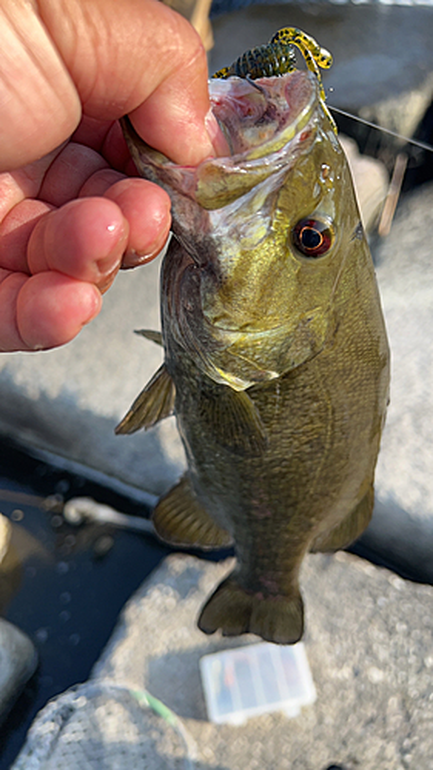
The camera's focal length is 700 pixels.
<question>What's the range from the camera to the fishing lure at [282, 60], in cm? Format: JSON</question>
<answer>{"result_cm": 28.3}</answer>
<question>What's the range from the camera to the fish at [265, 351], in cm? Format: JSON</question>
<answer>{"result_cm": 30.6}</answer>
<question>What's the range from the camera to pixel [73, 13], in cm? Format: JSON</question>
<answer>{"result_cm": 24.5}</answer>
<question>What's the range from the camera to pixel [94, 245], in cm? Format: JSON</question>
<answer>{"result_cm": 25.9}</answer>
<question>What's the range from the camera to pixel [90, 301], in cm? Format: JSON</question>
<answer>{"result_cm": 27.0}</answer>
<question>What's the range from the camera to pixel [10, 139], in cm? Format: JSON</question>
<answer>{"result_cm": 27.4}</answer>
